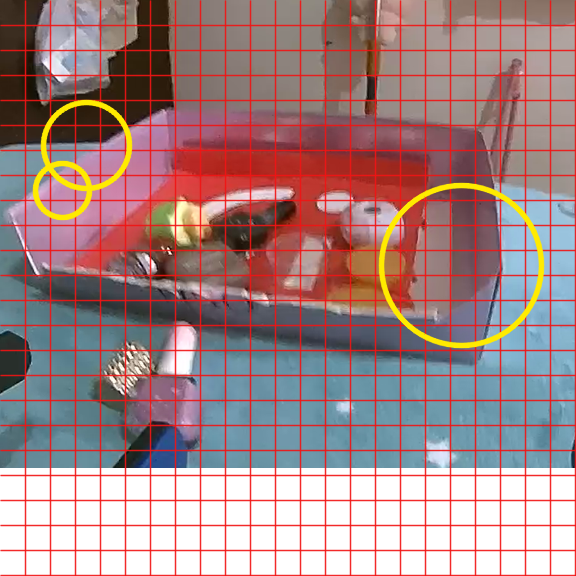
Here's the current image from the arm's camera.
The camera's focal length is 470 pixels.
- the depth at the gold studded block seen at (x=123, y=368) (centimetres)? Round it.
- Roughly 23 centimetres.
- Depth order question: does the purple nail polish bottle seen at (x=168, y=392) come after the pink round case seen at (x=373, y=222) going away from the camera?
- No
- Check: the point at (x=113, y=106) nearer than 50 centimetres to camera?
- No
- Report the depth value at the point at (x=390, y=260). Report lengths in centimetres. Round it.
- Somewhere near 30 centimetres.
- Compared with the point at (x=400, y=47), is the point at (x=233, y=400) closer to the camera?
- Yes
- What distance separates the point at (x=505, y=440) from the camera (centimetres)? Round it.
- It's about 19 centimetres away.
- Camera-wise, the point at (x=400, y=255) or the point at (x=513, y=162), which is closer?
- That would be the point at (x=400, y=255).
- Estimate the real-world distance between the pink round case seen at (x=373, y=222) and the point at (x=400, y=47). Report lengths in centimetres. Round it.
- Somewhere around 106 centimetres.
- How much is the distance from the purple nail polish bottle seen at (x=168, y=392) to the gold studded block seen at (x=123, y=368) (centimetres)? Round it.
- approx 3 centimetres
